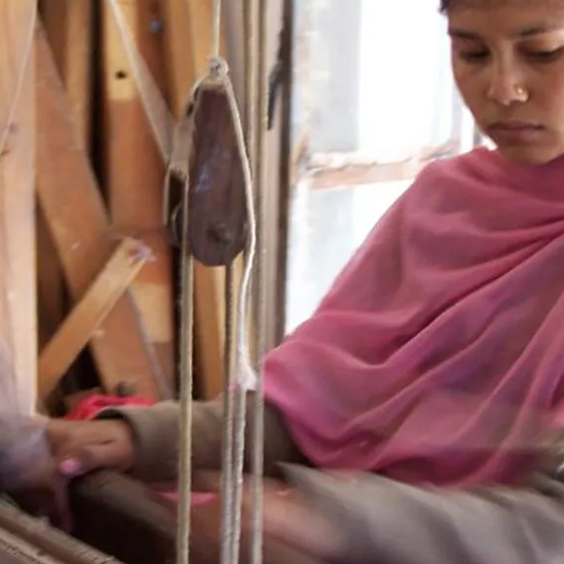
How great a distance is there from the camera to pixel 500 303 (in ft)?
3.85

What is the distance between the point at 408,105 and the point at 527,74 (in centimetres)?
195

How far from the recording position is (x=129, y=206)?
291 cm

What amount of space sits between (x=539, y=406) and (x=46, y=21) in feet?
6.45

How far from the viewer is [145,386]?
293 centimetres

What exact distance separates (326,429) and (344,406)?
0.03 meters

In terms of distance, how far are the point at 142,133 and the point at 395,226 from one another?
1595 millimetres

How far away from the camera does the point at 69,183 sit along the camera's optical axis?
9.17 ft

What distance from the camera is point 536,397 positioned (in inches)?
42.5

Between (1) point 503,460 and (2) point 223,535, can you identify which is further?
(1) point 503,460

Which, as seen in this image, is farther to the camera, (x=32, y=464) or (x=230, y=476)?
(x=32, y=464)

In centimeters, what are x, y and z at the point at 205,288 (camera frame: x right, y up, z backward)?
(-16, -1, -282)

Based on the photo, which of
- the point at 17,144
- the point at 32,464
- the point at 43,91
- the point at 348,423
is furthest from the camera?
the point at 43,91

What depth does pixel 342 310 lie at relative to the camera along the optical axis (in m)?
1.35

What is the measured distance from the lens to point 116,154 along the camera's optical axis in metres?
2.87

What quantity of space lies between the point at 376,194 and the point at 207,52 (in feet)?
1.73

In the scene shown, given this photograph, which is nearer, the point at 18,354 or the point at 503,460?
the point at 503,460

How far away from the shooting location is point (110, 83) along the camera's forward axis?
285 cm

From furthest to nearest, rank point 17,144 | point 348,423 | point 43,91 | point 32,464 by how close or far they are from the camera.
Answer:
point 43,91 > point 17,144 > point 348,423 > point 32,464

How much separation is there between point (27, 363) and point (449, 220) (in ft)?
2.69

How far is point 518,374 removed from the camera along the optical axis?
111 cm

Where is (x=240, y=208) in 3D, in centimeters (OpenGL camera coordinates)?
(-2, 4, -77)

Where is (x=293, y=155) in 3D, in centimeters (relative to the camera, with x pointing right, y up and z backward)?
(2, 26, -278)
